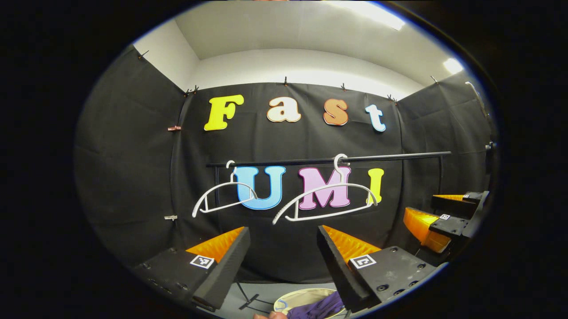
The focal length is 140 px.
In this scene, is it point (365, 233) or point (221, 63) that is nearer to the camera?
point (365, 233)

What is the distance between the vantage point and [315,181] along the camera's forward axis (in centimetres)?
84.2

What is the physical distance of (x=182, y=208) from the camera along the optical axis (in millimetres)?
795

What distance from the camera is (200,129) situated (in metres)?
0.881

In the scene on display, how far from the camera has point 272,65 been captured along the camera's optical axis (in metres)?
1.038

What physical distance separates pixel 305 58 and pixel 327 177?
4.376ft

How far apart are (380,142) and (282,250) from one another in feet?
3.763

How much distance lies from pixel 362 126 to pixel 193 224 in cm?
153.4

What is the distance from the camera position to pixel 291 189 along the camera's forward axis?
2.768 ft

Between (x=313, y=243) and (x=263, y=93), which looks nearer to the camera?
(x=313, y=243)

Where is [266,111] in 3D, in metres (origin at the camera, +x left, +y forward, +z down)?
(0.118, 0.928, -0.393)

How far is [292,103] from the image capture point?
94.9 cm

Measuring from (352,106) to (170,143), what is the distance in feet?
4.673

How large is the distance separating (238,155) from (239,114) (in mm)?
333

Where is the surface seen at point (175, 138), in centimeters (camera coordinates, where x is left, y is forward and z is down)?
(81.7, 83.6, -19.1)

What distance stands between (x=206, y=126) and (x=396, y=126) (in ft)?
5.084

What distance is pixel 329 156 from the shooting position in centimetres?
90.3

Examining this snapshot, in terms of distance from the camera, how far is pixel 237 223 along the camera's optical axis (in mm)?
821

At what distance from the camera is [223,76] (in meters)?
0.993

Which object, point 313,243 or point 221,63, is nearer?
point 313,243

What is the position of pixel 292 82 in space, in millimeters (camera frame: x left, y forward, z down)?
(-68, 998, -736)
